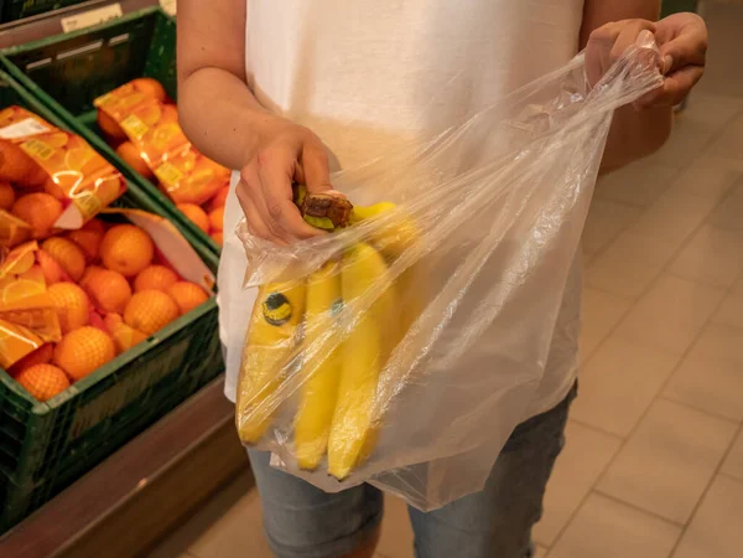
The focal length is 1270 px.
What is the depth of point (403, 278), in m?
0.98
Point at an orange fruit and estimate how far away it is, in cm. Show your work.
Position in the image: (83, 351)
Endpoints: (55, 363), (112, 340)
Apparent size = √((112 - 55)² + (363 - 340)²) = 61 px
True size ≈ 7.3 cm
Distance from the camera = focal length × true size / apparent size = 1270 × 7.3 / 61 = 152.0 cm
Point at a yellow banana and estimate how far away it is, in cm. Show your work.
Position in the image: (358, 362)
Endpoints: (341, 479), (370, 248)
Apparent size = √((370 - 341)² + (479 - 248)²) = 233 px
True size ≈ 17.7 cm
Distance from the camera = focal length × true size / apparent size = 1270 × 17.7 / 233 = 96.5 cm
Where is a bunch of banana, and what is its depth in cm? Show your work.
Position in the image: (320, 331)
Endpoints: (297, 463), (364, 207)
Apparent size = √((364 - 297)² + (463 - 207)²) = 265 px
True size ≈ 20.3 cm
Distance from the camera = focal length × true size / apparent size = 1270 × 20.3 / 265 = 97.3 cm
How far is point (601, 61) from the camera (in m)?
1.00
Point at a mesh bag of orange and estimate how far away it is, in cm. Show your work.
Position in the image: (159, 143)
Endpoints: (112, 92), (211, 199)
Apparent size = √((211 - 112)² + (199 - 92)²) = 146 px
True size ≈ 20.6 cm
Distance from the camera = focal length × true size / apparent size = 1270 × 20.6 / 146 = 179.2 cm
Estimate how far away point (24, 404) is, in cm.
140.8
